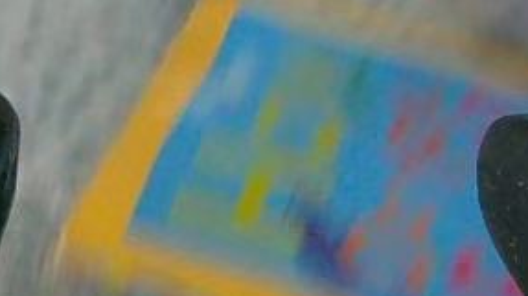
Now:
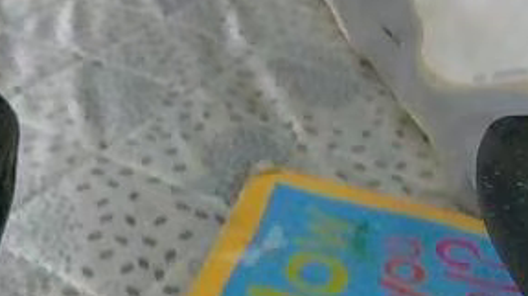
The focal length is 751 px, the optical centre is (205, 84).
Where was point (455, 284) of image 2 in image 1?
hidden
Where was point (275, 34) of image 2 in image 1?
out of view
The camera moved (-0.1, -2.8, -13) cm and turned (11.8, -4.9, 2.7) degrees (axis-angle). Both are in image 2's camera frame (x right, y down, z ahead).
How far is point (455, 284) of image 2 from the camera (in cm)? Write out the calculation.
Match in image 1: hidden, so can't triangulate
Depth by eye ≈ 37.7 cm
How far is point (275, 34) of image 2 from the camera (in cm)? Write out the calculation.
Match in image 1: out of view, so can't triangulate
Depth by eye ≈ 64.4 cm
